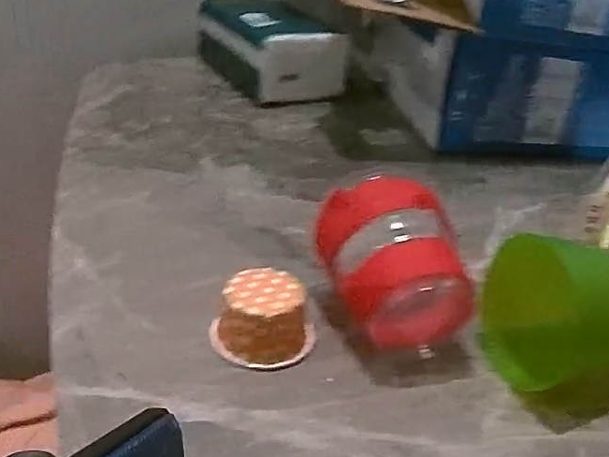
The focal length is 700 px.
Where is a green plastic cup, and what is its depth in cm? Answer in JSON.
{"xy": [564, 311], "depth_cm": 29.1}
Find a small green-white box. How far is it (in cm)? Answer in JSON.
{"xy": [268, 49], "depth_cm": 53.2}
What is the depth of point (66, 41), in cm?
58.7
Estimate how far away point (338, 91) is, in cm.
59.0
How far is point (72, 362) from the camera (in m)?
0.281
